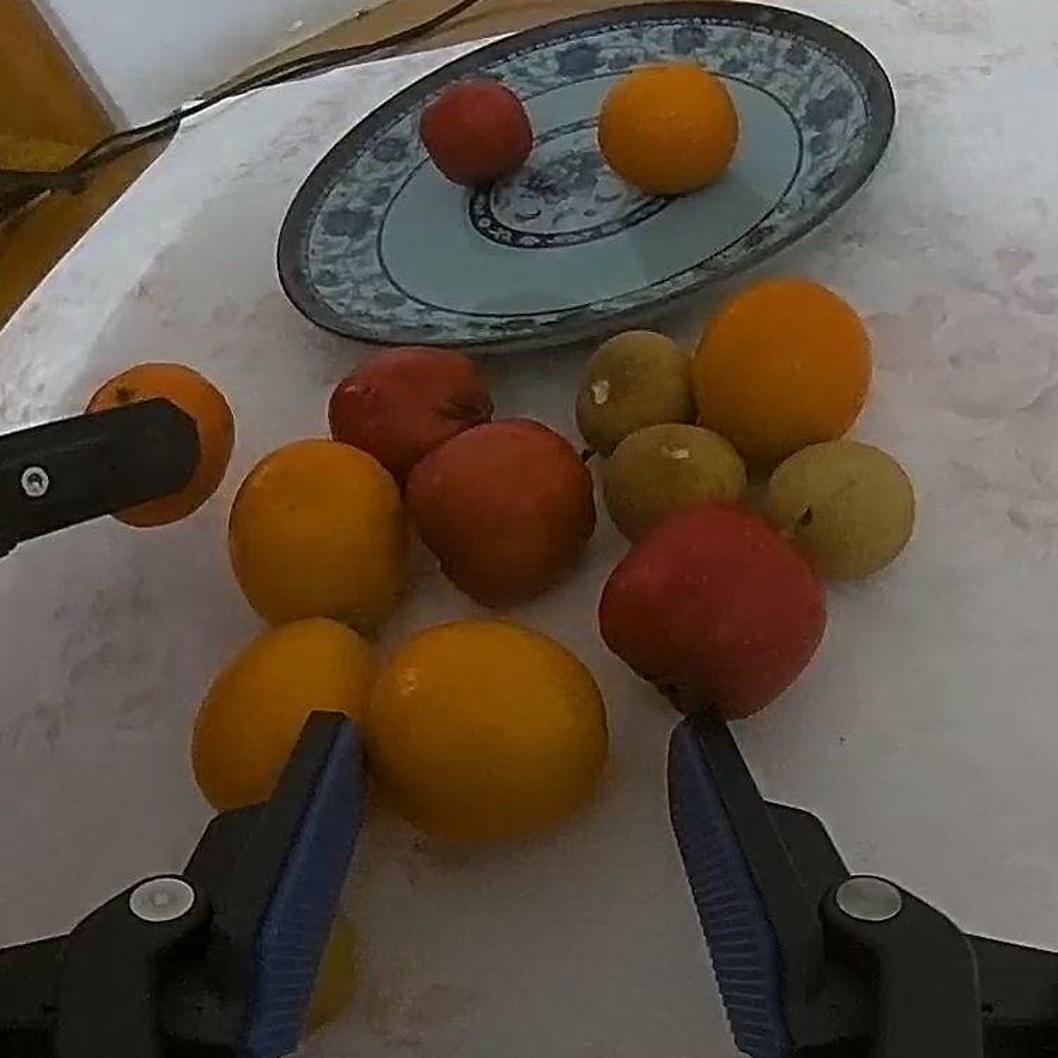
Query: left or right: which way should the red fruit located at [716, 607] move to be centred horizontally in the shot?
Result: left
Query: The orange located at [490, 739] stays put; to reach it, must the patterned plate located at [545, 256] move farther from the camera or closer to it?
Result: closer
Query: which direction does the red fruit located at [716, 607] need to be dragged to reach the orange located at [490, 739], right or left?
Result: left
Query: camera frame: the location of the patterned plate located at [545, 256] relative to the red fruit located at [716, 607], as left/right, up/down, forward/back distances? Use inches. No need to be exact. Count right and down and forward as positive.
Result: (-1, -3, +4)
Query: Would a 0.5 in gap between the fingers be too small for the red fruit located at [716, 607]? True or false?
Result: True.
